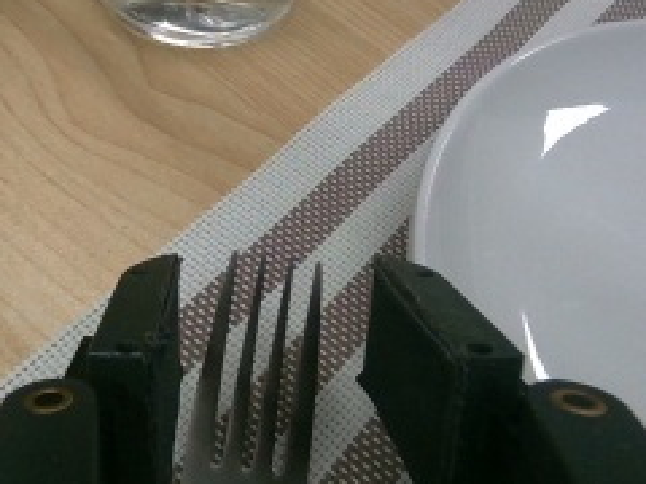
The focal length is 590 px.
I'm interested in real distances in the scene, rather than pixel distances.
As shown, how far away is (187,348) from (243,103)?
7.6 centimetres

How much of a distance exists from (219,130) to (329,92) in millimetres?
36

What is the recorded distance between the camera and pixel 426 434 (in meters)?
0.080

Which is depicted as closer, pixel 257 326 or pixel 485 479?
pixel 485 479

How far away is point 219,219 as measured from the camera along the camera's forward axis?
0.141m

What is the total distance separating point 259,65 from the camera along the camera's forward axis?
17.3 cm

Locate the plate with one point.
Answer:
(639, 227)

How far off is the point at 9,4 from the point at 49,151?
6.1 cm

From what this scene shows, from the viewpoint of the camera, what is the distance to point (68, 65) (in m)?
0.157

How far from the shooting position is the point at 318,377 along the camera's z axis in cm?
12.5

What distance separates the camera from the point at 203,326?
12.5cm

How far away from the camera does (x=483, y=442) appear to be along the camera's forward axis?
0.247 ft

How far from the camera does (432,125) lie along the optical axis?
6.83 inches

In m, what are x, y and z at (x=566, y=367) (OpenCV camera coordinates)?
(0.052, 0.027, 0.136)

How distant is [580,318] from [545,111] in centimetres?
5.8

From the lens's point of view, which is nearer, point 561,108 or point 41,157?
point 41,157

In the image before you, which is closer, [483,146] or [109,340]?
[109,340]

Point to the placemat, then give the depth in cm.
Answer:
(289,213), 14.6 cm

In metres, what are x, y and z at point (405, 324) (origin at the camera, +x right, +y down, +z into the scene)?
(0.011, 0.012, 0.086)
